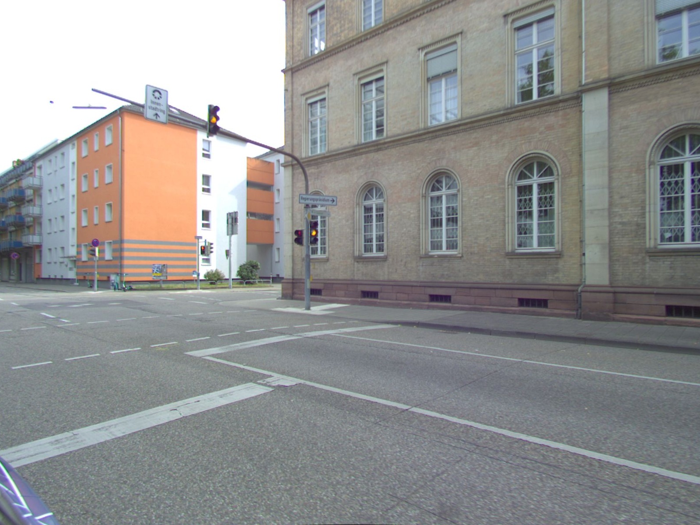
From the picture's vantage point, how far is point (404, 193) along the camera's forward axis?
15424 millimetres

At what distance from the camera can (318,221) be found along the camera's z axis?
60.4 ft

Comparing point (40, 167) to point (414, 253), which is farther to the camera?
point (40, 167)

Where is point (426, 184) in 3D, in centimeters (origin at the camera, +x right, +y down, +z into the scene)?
(262, -259, 1486)

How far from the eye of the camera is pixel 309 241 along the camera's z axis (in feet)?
62.2

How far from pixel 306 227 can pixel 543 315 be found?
10.4m

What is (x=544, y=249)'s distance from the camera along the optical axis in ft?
40.8

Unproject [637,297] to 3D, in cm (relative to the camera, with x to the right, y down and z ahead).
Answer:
(693, 82, 1044)

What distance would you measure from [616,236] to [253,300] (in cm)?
1492

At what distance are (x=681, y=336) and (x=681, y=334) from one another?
66 millimetres

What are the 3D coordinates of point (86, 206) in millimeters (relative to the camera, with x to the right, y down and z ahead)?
(-21093, -4376, 35186)

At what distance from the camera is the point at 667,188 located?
412 inches

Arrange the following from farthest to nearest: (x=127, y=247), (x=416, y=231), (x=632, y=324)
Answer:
(x=127, y=247), (x=416, y=231), (x=632, y=324)

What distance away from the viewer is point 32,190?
43.8 m

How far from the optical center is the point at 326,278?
18.0 meters

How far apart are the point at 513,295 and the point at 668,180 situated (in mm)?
4666

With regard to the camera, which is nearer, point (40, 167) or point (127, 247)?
point (127, 247)

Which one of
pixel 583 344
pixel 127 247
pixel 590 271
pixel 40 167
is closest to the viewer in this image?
pixel 583 344

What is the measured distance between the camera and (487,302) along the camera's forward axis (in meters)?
13.3

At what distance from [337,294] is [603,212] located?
9.76m

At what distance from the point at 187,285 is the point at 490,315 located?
89.2 feet

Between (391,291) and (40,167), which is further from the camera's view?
(40,167)

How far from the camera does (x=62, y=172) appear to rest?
3937cm
